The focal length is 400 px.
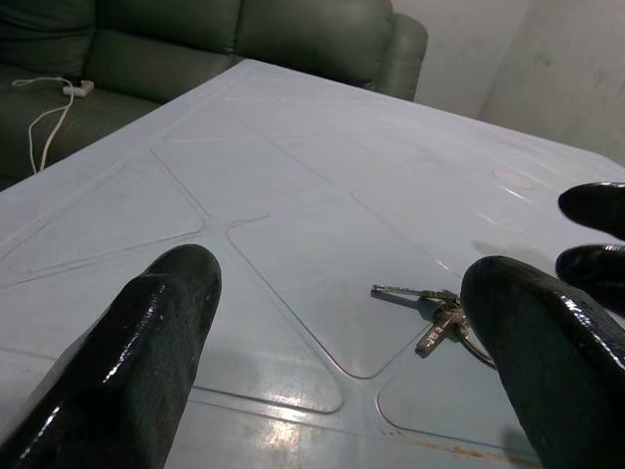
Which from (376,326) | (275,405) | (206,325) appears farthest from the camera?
(376,326)

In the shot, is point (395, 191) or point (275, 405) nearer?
point (275, 405)

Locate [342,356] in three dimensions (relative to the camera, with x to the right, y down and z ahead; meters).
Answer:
(0.011, 0.048, 0.158)

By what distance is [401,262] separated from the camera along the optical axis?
0.23m

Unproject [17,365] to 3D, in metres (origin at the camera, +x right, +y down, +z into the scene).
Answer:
(-0.089, 0.039, 0.118)

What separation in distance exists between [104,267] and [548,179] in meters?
0.53

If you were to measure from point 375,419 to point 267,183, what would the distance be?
18.7 cm

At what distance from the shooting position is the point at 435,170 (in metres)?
0.42

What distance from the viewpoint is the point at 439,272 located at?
0.24 meters

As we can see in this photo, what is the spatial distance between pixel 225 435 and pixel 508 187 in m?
0.42

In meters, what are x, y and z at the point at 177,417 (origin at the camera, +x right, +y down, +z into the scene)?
(-0.027, 0.036, 0.078)

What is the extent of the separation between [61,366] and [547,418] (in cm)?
8.2

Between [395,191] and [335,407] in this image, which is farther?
[395,191]

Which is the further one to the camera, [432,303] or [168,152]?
[168,152]

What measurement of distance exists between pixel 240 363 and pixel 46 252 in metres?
0.10

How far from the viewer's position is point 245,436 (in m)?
0.12

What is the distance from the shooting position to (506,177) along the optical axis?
1.551 ft

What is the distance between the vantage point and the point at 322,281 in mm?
198

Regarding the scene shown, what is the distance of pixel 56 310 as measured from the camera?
0.14 metres

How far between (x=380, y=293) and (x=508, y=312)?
11.8 cm

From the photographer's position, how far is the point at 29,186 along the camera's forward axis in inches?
7.94

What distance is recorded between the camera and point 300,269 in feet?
0.66

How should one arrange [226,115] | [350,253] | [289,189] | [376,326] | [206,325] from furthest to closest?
[226,115] → [289,189] → [350,253] → [376,326] → [206,325]
